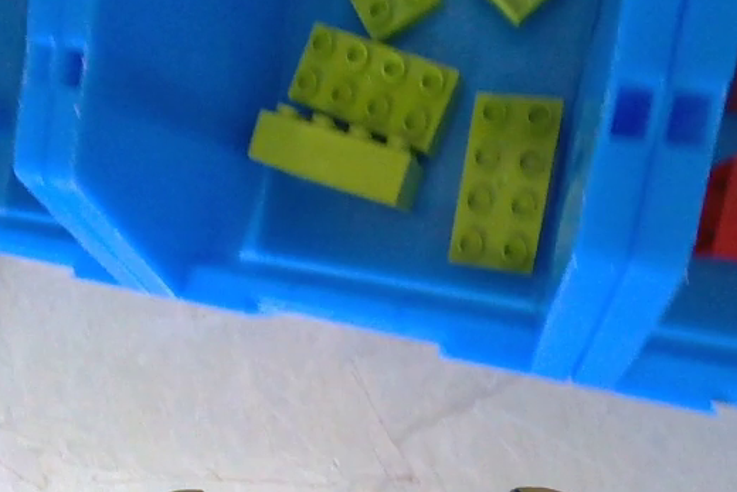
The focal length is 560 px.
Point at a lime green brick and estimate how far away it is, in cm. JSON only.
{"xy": [515, 131], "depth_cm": 20.2}
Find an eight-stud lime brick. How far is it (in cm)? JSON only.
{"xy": [363, 166], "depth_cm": 20.7}
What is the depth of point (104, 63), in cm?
15.5
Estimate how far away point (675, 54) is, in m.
0.108
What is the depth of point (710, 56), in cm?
10.6
